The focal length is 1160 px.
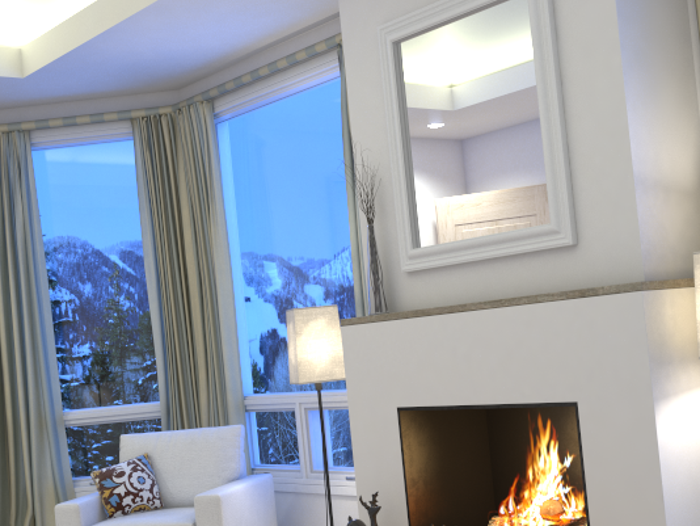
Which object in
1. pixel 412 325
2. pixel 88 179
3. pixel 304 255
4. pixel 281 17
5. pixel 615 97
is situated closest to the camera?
pixel 615 97

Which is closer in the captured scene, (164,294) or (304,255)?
(304,255)

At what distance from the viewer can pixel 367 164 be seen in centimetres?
456

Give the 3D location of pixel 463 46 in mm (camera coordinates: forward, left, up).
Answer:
(4122, -401, 762)

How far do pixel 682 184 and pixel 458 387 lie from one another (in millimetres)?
1031

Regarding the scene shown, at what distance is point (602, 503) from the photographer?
3.58m

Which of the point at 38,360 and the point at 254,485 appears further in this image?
the point at 38,360

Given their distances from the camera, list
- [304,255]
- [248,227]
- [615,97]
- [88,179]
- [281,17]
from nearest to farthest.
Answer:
1. [615,97]
2. [281,17]
3. [304,255]
4. [248,227]
5. [88,179]

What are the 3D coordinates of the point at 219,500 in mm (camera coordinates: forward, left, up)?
(4925, 556, -1012)

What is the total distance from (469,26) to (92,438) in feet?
11.1

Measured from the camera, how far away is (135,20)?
5.03 m

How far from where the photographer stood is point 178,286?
6.27m

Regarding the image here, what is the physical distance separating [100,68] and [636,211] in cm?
316

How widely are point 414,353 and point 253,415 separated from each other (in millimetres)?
1932

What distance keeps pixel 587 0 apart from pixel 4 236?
3806 mm

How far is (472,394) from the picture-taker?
158 inches

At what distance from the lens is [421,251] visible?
4.28 metres

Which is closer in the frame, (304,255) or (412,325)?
(412,325)

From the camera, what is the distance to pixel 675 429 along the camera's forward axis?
3469 millimetres

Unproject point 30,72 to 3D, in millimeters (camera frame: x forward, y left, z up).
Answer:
(5752, 1559, 927)

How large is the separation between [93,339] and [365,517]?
249cm

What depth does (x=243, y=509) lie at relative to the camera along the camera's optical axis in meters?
5.14

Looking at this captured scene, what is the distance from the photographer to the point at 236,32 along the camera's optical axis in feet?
17.6
